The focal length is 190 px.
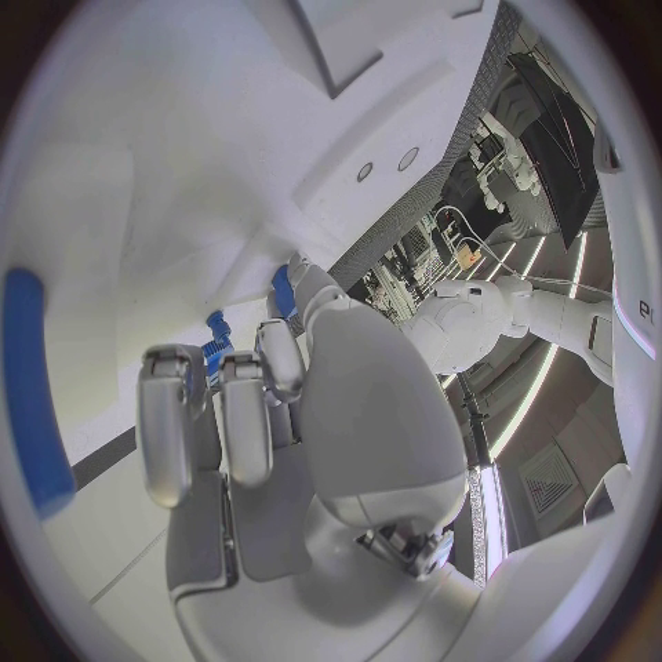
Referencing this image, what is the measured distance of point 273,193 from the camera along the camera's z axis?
0.253ft

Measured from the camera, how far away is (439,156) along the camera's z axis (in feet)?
0.485

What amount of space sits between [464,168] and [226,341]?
2.267 m

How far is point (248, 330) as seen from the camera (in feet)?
0.680

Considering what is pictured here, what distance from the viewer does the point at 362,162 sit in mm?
93

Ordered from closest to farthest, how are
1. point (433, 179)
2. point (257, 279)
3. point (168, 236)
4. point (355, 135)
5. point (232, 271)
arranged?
1. point (168, 236)
2. point (355, 135)
3. point (232, 271)
4. point (257, 279)
5. point (433, 179)

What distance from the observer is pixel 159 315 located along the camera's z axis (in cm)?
7.6

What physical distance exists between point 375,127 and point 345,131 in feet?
0.065

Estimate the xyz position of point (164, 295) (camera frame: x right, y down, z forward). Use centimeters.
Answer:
(-7.8, -1.4, 7.1)

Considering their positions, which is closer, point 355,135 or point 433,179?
point 355,135

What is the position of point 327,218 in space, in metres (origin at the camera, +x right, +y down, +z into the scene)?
(0.002, -0.066, 0.127)

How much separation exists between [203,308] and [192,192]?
0.241 feet

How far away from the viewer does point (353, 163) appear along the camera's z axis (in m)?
0.090

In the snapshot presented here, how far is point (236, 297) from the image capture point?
0.426ft

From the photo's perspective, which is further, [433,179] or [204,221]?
[433,179]

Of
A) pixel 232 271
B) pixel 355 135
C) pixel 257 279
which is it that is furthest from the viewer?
pixel 257 279

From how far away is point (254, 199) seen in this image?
0.072 metres

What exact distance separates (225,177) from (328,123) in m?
0.046

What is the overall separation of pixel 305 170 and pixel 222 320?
4.00 inches

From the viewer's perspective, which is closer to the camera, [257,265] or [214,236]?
[214,236]

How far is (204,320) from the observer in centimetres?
11.9

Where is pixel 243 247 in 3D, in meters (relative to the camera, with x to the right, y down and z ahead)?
(-0.045, -0.037, 0.093)

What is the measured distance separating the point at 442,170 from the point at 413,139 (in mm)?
261
